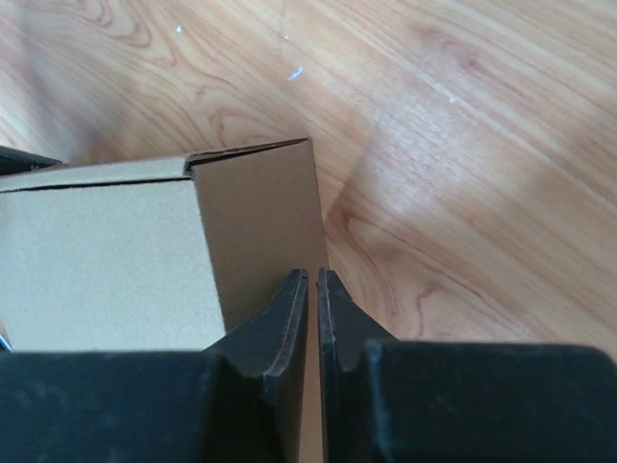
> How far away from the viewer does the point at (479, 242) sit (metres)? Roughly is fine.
0.14 m.
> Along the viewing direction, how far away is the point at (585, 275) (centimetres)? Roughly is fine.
12 cm.
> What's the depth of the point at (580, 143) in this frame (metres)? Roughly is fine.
0.11 m.
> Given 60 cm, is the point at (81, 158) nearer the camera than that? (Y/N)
Y.
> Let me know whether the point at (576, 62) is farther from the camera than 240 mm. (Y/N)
N.
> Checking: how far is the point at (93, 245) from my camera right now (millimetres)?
145 mm.
